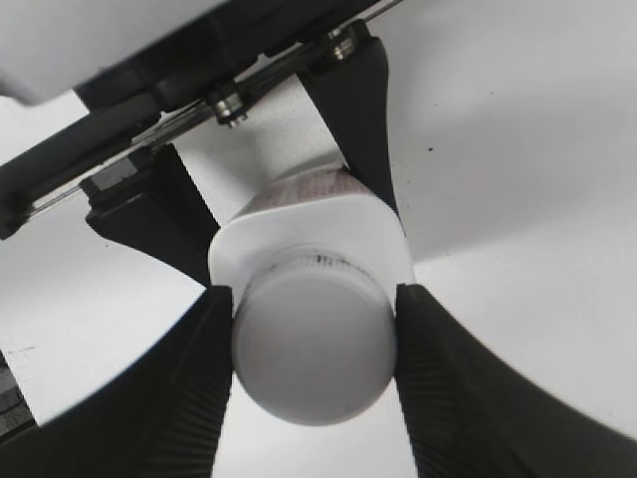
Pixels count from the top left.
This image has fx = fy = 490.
Laterally, the white ribbed cap lies away from the gripper tips by 1 mm to the left.
